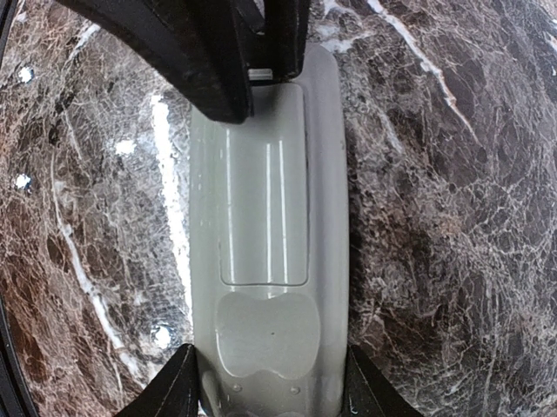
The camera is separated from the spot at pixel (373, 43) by 103mm.
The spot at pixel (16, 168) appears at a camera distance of 117mm.
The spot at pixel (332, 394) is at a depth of 80mm.
